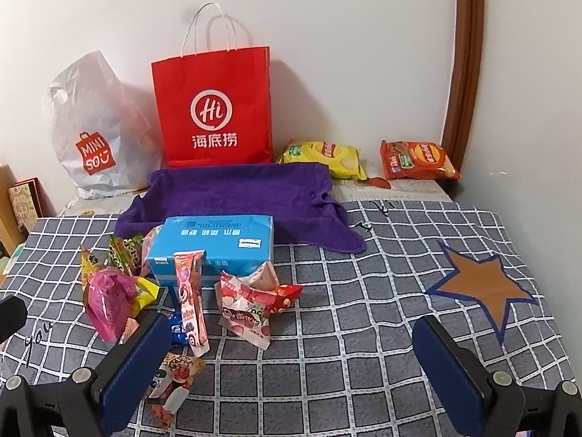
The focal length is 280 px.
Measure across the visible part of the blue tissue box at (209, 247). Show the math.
True span ≈ 9.1 cm
Edge pixels: (209, 216), (210, 285)
Apparent span = √((210 - 209)² + (285 - 216)²) = 69 px
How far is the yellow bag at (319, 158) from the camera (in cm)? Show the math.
True span ≈ 16.8 cm
Edge pixels: (284, 152), (360, 165)
Apparent span = √((360 - 284)² + (165 - 152)²) = 77 px
Depth = focal length × true span / apparent span = 280 × 16.8 / 77 = 61.1 cm
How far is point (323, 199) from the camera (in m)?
0.454
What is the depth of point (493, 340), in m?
0.265
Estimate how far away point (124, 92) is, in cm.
46.5
